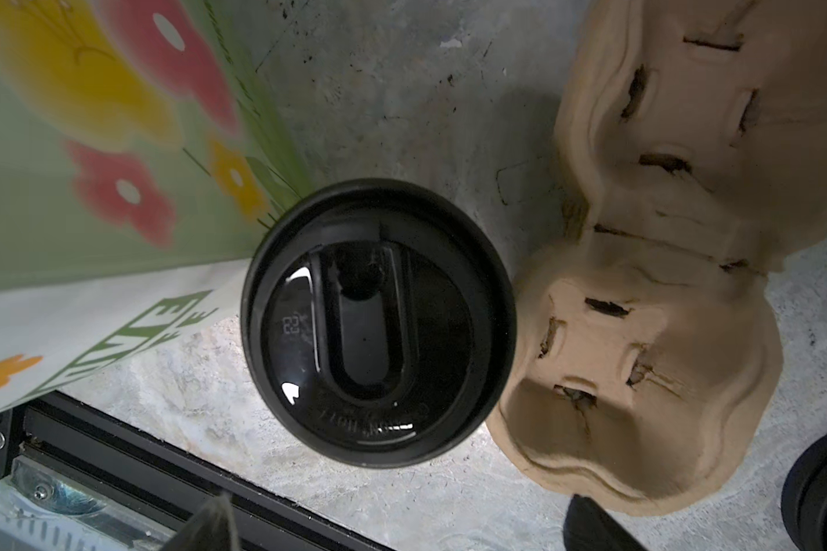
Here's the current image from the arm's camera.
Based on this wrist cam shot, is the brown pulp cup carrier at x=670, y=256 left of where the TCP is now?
No
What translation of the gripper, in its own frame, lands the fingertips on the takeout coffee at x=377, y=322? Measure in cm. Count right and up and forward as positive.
-0.4, 3.1, 3.5
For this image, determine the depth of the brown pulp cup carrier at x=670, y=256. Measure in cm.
14.9
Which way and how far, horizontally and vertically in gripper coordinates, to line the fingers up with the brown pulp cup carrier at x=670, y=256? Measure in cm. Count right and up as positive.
10.5, 3.3
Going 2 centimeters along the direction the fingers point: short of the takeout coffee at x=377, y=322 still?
Yes
